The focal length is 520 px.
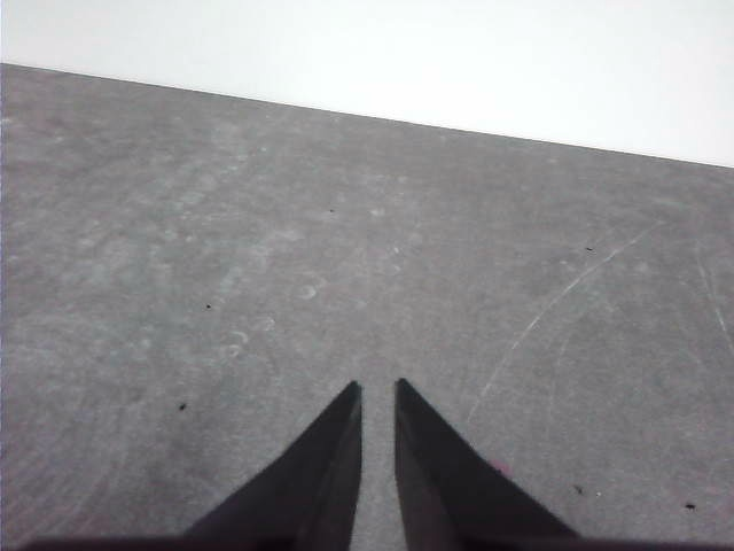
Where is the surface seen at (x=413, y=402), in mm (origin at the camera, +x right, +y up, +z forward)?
(8, -27, 108)

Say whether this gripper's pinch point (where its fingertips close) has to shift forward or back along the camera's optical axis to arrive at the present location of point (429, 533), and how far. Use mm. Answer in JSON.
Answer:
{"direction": "back", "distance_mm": 40}

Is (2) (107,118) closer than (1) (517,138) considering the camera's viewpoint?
Yes

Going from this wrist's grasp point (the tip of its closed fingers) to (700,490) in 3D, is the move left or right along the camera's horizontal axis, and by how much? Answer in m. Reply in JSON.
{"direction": "right", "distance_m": 0.156}

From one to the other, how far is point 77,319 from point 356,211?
23.6 cm

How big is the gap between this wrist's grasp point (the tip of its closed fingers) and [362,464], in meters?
0.134

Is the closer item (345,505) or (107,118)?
(345,505)

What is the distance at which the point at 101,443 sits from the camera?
0.775 ft

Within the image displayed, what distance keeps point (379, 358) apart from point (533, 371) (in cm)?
9.3

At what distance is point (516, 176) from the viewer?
0.576m

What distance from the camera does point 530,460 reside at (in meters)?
0.255

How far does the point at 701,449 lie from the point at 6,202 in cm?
50.2

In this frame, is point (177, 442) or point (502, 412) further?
point (502, 412)

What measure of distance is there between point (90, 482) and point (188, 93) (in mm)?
589

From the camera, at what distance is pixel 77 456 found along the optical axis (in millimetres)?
230

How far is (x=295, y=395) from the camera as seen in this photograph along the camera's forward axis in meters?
0.274

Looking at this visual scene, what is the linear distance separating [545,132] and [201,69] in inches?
18.10

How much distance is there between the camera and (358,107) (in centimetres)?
68.9

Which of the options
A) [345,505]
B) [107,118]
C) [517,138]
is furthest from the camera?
[517,138]

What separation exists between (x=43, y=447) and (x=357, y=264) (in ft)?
0.732

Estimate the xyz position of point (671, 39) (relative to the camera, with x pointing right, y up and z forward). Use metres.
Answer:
(0.343, 0.272, 0.602)

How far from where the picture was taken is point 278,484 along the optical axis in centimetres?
7.8

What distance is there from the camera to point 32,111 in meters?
0.571

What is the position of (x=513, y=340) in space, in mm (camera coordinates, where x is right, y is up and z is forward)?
(88, -43, 332)

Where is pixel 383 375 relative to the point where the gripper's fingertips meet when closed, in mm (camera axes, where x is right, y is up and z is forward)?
(3, -28, 169)

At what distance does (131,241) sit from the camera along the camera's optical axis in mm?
379

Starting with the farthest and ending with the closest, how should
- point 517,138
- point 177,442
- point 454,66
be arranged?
point 517,138 → point 454,66 → point 177,442
